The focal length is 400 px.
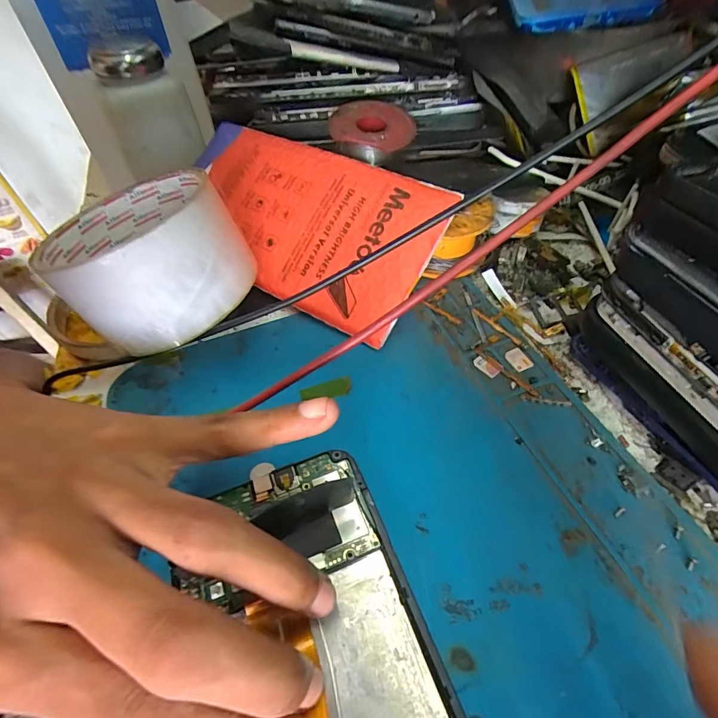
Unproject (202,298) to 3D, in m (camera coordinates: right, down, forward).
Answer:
(-0.069, -0.027, 0.177)

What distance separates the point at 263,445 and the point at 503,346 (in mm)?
126

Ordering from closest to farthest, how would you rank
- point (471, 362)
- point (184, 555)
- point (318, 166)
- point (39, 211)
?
point (184, 555) < point (471, 362) < point (318, 166) < point (39, 211)

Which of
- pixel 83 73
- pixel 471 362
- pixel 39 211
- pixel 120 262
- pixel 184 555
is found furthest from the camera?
pixel 39 211

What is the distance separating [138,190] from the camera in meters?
0.209

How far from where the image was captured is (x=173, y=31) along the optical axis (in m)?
0.370

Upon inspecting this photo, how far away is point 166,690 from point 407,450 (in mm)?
108

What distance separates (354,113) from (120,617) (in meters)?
0.265

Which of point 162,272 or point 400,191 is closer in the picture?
point 162,272

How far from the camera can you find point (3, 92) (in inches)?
37.72

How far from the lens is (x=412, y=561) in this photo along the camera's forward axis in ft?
0.458

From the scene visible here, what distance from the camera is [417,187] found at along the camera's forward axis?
0.209 m

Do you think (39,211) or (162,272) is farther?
(39,211)

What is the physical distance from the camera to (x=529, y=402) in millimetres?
176

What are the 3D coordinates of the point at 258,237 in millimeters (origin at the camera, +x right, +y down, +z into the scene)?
(-57, -69, 231)

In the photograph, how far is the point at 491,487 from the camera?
0.155 m

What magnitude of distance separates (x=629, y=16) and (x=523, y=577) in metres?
0.272

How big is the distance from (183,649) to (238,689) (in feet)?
0.056

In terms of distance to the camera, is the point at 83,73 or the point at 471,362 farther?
the point at 83,73

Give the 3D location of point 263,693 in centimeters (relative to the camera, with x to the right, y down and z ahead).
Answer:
(-2.2, 7.7, 9.3)

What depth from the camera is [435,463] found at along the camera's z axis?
16.4 centimetres

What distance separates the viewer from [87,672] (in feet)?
0.307
